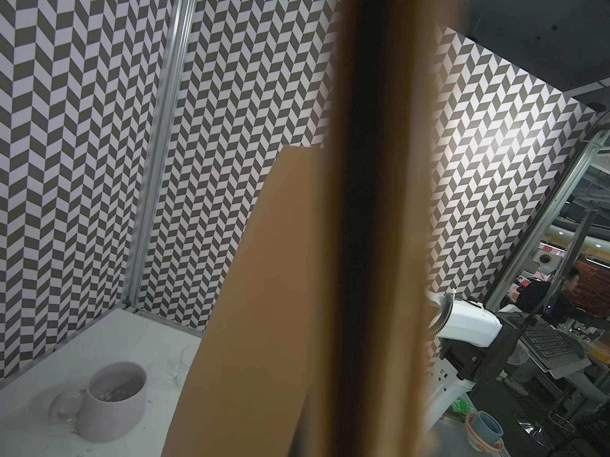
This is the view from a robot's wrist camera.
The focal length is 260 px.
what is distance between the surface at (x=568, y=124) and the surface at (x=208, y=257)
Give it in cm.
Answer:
98.1 cm
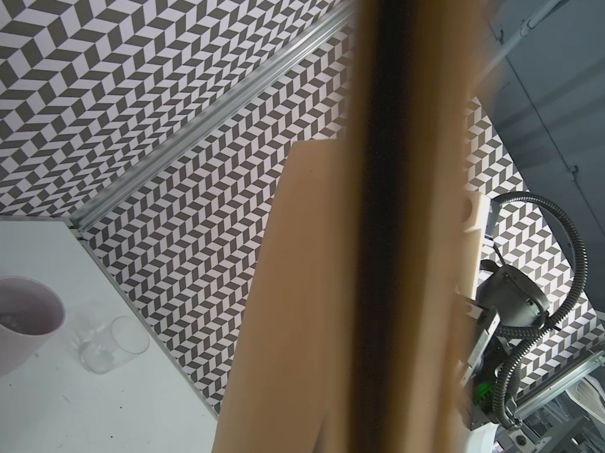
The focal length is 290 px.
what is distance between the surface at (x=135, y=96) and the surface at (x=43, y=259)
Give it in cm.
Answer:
32.7 cm
